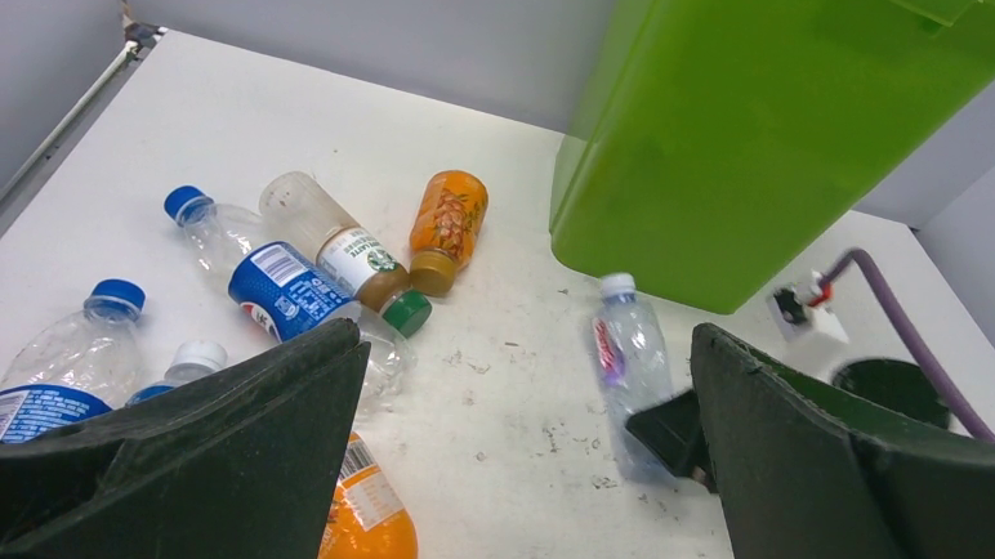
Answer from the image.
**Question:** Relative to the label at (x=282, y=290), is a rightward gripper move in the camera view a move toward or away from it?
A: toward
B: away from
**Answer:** B

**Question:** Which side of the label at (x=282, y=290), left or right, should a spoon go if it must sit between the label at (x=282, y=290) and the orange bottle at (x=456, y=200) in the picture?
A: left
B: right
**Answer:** B

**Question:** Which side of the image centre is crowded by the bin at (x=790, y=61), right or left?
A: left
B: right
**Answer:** B

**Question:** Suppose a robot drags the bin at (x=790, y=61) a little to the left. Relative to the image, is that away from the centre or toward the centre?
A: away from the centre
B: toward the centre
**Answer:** B

